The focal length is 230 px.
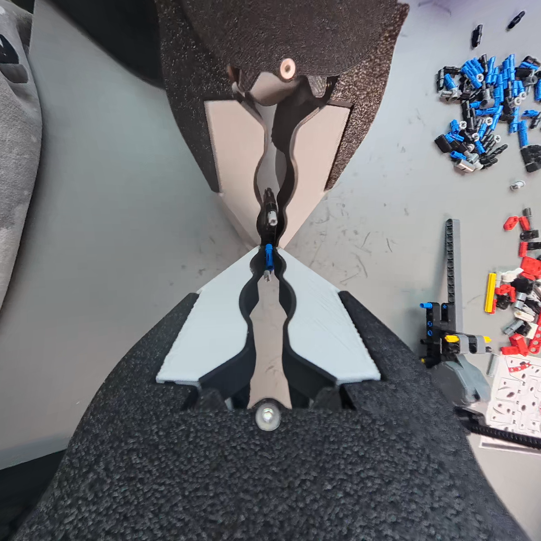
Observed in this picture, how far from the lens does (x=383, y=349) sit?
7.2 cm

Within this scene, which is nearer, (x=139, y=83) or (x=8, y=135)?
(x=8, y=135)

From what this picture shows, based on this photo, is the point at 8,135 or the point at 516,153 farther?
the point at 516,153

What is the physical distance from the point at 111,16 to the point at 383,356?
25.3 centimetres

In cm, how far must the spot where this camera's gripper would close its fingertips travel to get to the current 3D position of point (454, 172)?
20.5

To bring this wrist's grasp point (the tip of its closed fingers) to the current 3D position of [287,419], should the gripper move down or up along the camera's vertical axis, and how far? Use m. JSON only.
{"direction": "down", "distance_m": 0.048}

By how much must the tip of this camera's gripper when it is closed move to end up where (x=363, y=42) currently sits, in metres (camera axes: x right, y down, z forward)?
(0.034, -0.069, -0.069)

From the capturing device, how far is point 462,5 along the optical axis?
20.9cm

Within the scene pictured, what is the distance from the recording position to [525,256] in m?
0.234

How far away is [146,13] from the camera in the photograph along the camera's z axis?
0.153 metres

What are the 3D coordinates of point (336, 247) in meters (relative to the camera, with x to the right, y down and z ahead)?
(0.059, -0.020, 0.205)

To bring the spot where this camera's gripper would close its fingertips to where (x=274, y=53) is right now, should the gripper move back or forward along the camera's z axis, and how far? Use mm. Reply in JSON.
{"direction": "back", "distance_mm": 71}

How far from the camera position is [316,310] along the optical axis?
8.6 cm

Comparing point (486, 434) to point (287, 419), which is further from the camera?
point (486, 434)

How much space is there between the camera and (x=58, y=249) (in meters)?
0.169

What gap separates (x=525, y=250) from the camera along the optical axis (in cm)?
23.3

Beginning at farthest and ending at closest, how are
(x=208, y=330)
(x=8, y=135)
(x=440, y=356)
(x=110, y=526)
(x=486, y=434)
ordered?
(x=440, y=356), (x=486, y=434), (x=8, y=135), (x=208, y=330), (x=110, y=526)

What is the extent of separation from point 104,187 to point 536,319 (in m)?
0.429

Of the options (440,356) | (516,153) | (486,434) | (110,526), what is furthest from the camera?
(516,153)

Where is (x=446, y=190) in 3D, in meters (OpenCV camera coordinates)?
(0.169, -0.077, 0.219)

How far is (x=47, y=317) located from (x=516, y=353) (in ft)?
1.414

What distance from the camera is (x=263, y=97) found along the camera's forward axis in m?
0.112

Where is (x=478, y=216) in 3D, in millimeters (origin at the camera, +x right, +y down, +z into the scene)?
(207, -53, 226)

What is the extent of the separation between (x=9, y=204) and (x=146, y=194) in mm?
78

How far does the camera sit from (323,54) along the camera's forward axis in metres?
0.084

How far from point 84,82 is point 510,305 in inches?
16.93

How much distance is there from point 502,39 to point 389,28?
258 millimetres
